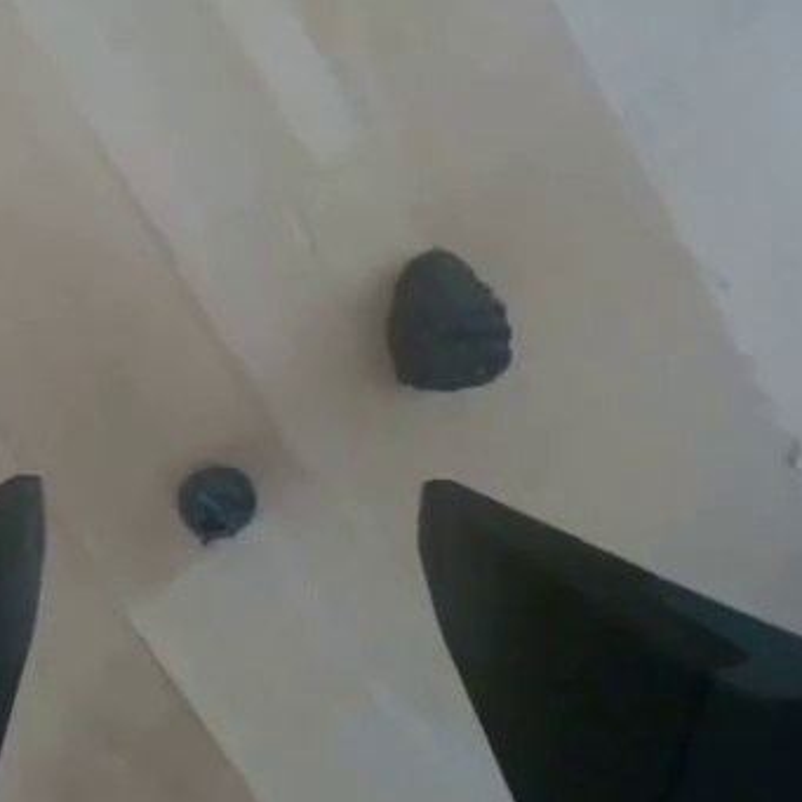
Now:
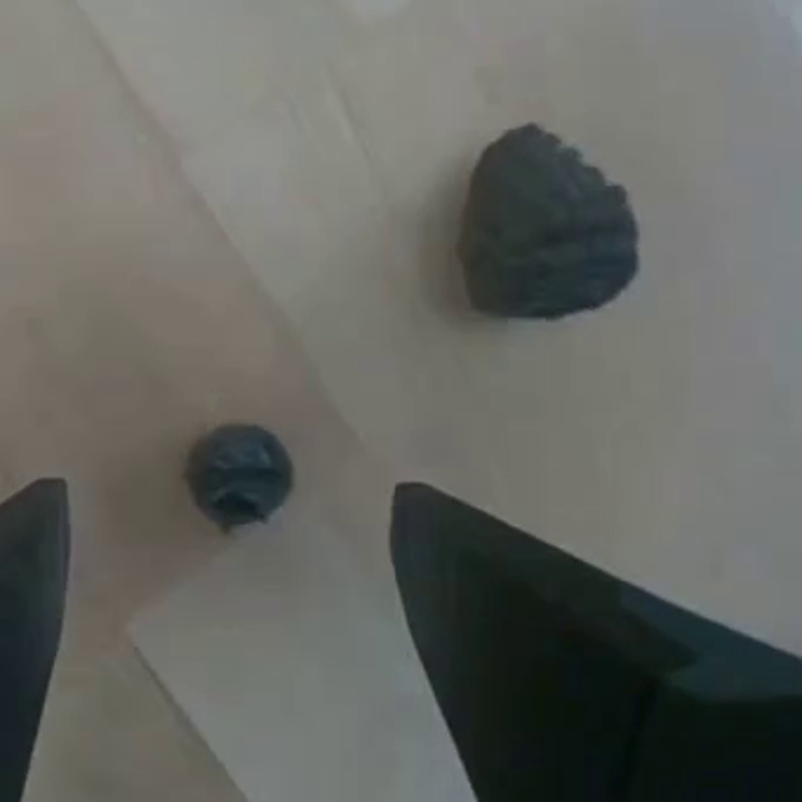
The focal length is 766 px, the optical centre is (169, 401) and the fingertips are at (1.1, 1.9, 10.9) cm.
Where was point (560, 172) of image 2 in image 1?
[459, 288]
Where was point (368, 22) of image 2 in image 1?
[324, 163]
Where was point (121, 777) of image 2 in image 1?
[123, 735]
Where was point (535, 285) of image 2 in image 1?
[437, 373]
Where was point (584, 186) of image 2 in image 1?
[476, 302]
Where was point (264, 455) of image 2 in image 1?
[235, 489]
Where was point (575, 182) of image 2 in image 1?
[469, 298]
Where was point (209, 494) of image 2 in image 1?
[194, 516]
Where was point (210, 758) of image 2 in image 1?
[193, 720]
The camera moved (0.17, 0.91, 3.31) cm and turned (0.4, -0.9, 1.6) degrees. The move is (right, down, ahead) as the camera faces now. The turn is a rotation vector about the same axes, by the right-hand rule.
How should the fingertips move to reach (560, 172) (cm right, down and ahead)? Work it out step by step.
In image 1: (459, 288)
Lens distortion: small
Corrected for the turn = (459, 288) rotated by (-0.4, 0.9, -1.6) degrees = (469, 285)
Shift in y = 285 - 172 = 113 px
Pixels from centre = 285 - 401 = -116 px
Depth = (focal length · move down - pixels from centre · move ahead) / shift = (766 · 0.91 - (-116) · 3.31) / 113 = (697.06 - (-383.96)) / 113 = 1081.02 / 113 = 9.6 cm
Right of the camera = (x - centre x) · depth / focal length = (560 - 169) · 9.6 / 766 = 4.9 cm
Down from the camera = (y - centre y) · depth / focal length = (172 - 401) · 9.6 / 766 = -2.9 cm
Offset = (right, down, depth) - fingertips = (4.9, -2.9, 9.6) - (1.1, 1.9, 10.9) = (3.8, -4.8, -1.3) cm
Between the fingers? no
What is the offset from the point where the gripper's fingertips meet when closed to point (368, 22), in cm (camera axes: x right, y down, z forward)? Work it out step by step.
In image 1: (324, 163)
Lens distortion: small
Corrected for the turn = (324, 163) rotated by (-0.4, 0.9, -1.6) degrees = (330, 164)
Shift in y = 164 - 22 = 142 px
Pixels from centre = 164 - 401 = -237 px
Depth = (focal length · move down - pixels from centre · move ahead) / shift = (766 · 0.91 - (-237) · 3.31) / 142 = (697.06 - (-784.47)) / 142 = 1481.53 / 142 = 10.4 cm
Right of the camera = (x - centre x) · depth / focal length = (368 - 169) · 10.4 / 766 = 2.7 cm
Down from the camera = (y - centre y) · depth / focal length = (22 - 401) · 10.4 / 766 = -5.1 cm
Offset = (right, down, depth) - fingertips = (2.7, -5.1, 10.4) - (1.1, 1.9, 10.9) = (1.6, -7.0, -0.5) cm
Between the fingers? no
